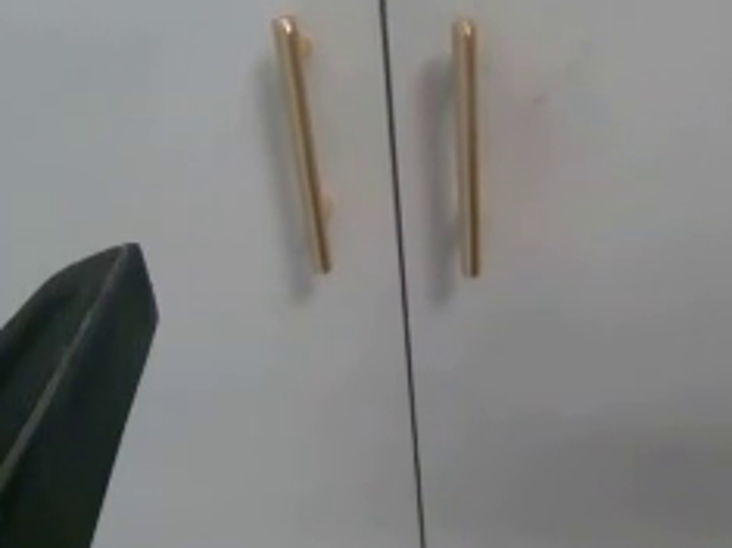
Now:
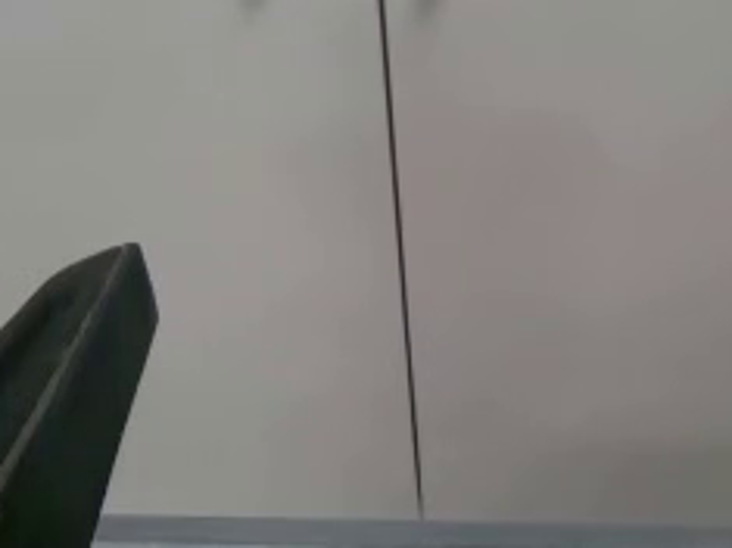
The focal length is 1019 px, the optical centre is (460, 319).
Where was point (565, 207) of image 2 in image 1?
[551, 428]
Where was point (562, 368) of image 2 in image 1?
[549, 537]
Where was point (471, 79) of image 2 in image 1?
[475, 344]
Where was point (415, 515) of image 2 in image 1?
out of view
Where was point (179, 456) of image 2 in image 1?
out of view
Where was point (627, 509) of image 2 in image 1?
out of view
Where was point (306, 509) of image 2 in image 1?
out of view
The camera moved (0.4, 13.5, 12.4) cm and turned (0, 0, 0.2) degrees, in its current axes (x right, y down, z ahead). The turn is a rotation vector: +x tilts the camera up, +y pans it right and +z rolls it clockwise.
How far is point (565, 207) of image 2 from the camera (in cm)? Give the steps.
In image 1: (551, 428)
Lens distortion: small
Without the rotation = (551, 428) rotated by (0, 0, -0.2) degrees = (551, 428)
Shift in y = 428 − 207 = 221 px
Pixels from centre = 428 − 319 = 109 px
Depth = (focal length × move down − pixels from centre × move ahead) / shift = (1019 × 13.5 − 109 × 12.4) / 221 = (13756.5 − 1351.6) / 221 = 12404.9 / 221 = 56.1 cm
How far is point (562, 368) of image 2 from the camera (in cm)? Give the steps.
In image 1: (549, 537)
Lens distortion: small
Without the rotation = (549, 537) rotated by (0, 0, -0.2) degrees = (550, 537)
Shift in y = 537 − 368 = 169 px
Pixels from centre = 537 − 319 = 218 px
Depth = (focal length × move down − pixels from centre × move ahead) / shift = (1019 × 13.5 − 218 × 12.4) / 169 = (13756.5 − 2703.2) / 169 = 11053.3 / 169 = 65.4 cm
